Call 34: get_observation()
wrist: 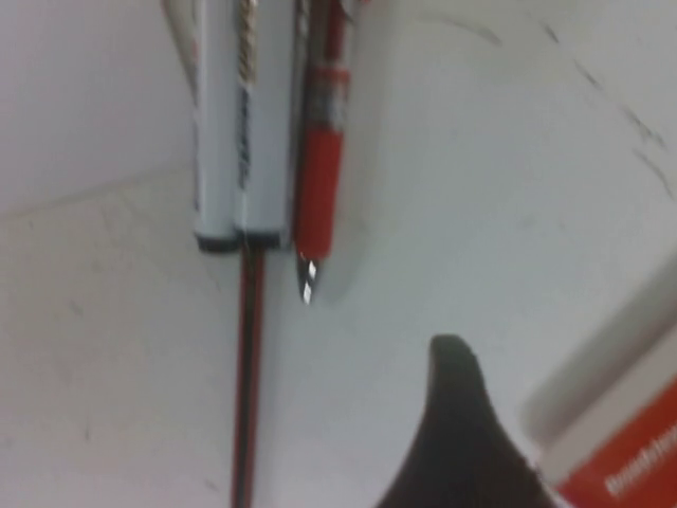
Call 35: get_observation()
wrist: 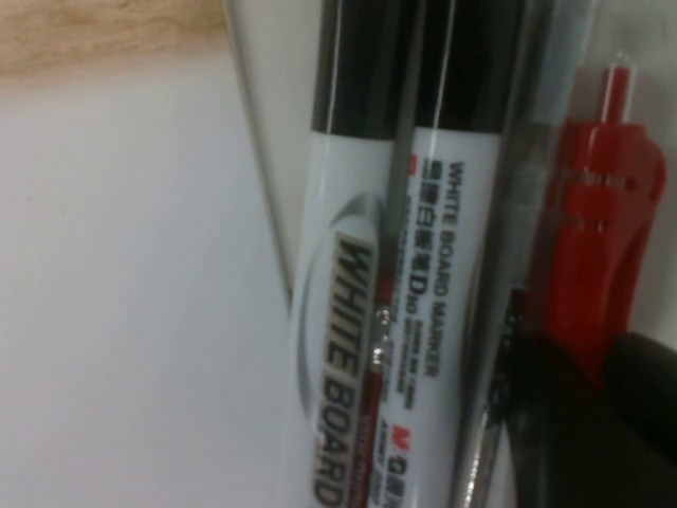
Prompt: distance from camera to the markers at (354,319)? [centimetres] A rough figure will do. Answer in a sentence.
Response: Measured from the camera, the markers at (354,319) are 10 cm away.

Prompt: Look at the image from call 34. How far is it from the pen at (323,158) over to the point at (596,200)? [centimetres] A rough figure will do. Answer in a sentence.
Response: The vector from the pen at (323,158) to the point at (596,200) has a length of 9 cm.

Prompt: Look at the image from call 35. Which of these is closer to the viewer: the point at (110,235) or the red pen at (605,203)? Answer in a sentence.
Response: Of the point at (110,235) and the red pen at (605,203), the shallower in depth is the red pen at (605,203).

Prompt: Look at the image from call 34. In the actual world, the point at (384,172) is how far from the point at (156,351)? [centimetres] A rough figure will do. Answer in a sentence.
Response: The actual distance between the point at (384,172) and the point at (156,351) is close to 10 cm.

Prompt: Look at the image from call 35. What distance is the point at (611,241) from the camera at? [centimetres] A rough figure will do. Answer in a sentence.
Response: The estimated depth of the point at (611,241) from the camera is 11 cm.

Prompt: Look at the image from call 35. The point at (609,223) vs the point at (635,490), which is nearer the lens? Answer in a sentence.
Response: In the depth comparison of the point at (609,223) and the point at (635,490), the closer one is the point at (635,490).

